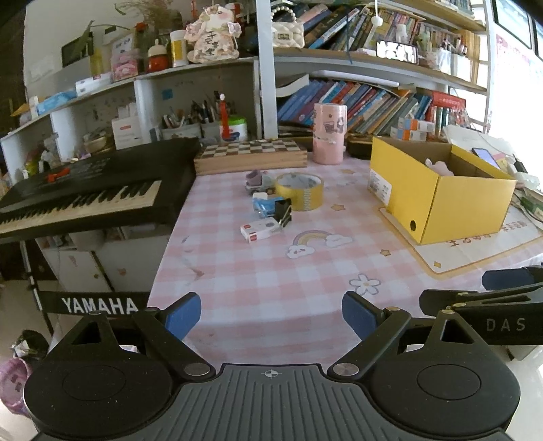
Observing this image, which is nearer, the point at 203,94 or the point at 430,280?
the point at 430,280

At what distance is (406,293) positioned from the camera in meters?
0.277

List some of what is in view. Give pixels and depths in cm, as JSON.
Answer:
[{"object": "black keyboard", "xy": [85, 190], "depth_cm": 55.0}, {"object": "table", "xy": [258, 288], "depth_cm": 30.0}]

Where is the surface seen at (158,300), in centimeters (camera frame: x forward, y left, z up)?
(28.5, 14.2, -8.2)

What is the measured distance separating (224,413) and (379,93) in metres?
0.965

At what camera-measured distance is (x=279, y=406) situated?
0.048 meters

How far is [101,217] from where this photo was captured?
0.475 m

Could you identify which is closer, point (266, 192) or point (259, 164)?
point (266, 192)

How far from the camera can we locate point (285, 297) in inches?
11.29

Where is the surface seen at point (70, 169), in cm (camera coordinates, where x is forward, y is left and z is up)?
(64.4, 69.4, 22.1)

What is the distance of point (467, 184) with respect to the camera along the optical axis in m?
0.293

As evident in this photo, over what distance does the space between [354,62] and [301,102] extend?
0.262 meters

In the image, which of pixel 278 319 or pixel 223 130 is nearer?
pixel 278 319

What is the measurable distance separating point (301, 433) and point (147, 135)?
92.1 centimetres

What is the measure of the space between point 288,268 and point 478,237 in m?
0.367

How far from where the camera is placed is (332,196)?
497mm

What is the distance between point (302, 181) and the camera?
0.495 metres

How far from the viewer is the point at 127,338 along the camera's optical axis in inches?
3.10
